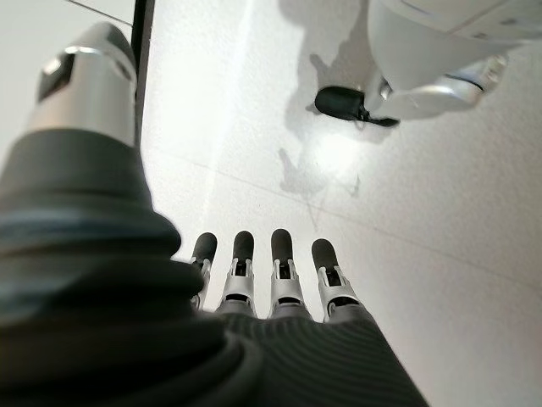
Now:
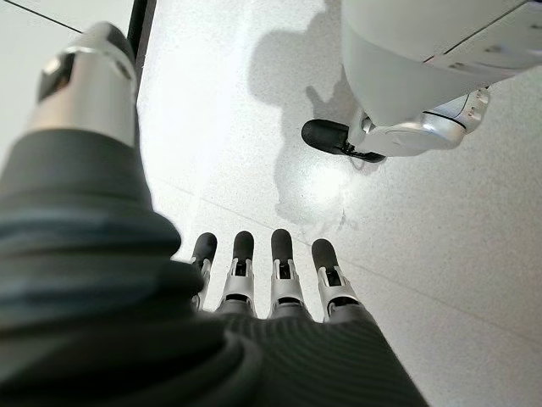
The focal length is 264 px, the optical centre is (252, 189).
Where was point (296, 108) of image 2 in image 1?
[310, 75]
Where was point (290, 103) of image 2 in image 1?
[304, 70]
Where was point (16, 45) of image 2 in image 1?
[33, 27]
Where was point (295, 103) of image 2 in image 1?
[309, 69]
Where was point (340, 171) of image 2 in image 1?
[354, 137]
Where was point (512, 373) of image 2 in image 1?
[520, 320]
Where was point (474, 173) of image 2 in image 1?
[491, 132]
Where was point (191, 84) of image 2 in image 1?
[201, 56]
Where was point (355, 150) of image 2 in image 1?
[370, 116]
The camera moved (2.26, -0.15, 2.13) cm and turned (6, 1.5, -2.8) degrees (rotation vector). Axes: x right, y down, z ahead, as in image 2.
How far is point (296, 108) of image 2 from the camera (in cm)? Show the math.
Same point in image 1: (310, 75)
Lens distortion: small
With the camera's turn undone = (310, 75) rotated by (-6, -1.5, 2.8) degrees = (305, 110)
Shift in x = 305 − 296 = 9 px, too small to triangulate
Depth ≈ 60.1 cm
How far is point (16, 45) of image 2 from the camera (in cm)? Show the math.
Same point in image 1: (33, 27)
Lens distortion: too large to triangulate
Depth ≈ 42.7 cm
